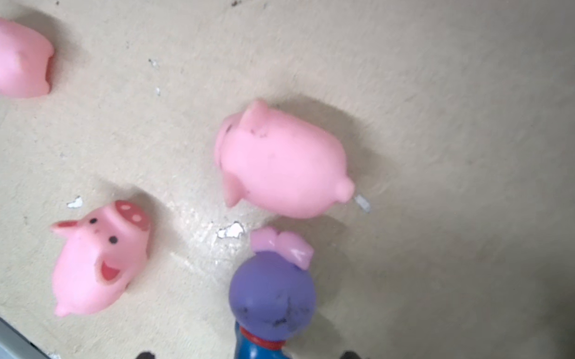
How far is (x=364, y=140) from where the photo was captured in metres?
0.115

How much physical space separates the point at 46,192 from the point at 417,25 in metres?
0.173

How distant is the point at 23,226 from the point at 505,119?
8.33 inches

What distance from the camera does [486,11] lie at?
107 millimetres

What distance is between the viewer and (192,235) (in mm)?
130

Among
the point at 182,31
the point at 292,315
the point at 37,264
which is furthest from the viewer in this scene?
the point at 37,264

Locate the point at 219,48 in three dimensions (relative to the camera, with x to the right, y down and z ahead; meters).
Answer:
(-0.027, -0.048, 0.123)

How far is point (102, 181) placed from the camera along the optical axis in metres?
0.136

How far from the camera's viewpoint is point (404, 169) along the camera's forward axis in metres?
0.114

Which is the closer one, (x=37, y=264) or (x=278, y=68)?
(x=278, y=68)

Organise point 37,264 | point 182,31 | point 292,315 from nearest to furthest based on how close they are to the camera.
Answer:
point 292,315, point 182,31, point 37,264

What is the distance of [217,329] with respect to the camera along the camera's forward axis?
5.13 inches

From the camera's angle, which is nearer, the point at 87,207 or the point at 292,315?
the point at 292,315

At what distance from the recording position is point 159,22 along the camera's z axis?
126mm

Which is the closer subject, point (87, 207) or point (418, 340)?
point (418, 340)

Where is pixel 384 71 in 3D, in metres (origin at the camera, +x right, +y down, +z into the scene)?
(0.032, -0.034, 0.113)

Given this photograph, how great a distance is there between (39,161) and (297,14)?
0.136 metres

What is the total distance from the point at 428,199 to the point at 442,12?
56 mm

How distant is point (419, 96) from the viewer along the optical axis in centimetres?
11.2

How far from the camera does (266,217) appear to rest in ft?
0.405

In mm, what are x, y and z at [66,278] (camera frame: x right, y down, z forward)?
(-87, 37, 112)

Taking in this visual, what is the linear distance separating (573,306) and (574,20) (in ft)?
0.263

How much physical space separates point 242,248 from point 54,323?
115mm
